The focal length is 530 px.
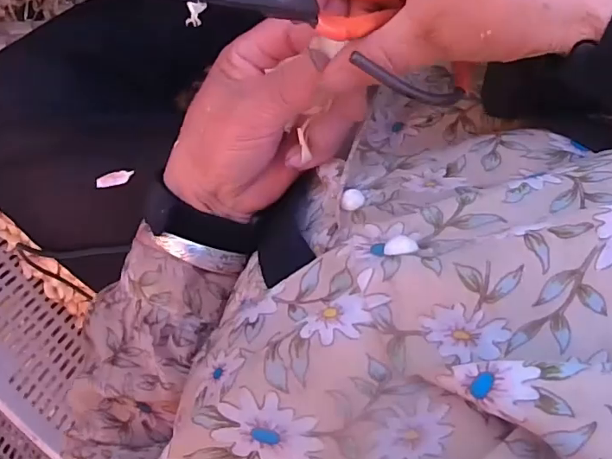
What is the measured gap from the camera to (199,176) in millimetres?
258

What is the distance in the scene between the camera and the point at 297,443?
0.498 ft

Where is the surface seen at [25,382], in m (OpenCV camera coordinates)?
(-0.400, 0.223, 0.646)

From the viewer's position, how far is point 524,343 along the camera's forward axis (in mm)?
148

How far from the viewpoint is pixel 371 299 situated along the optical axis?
0.161 m

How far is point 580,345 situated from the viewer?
0.457 feet

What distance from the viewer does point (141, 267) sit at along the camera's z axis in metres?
0.272

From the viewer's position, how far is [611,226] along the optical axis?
0.134 metres

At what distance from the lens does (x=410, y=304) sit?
158 millimetres

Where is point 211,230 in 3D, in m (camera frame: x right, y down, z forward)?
(-0.048, 0.001, 0.270)

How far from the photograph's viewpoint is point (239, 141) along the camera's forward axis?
0.797 ft
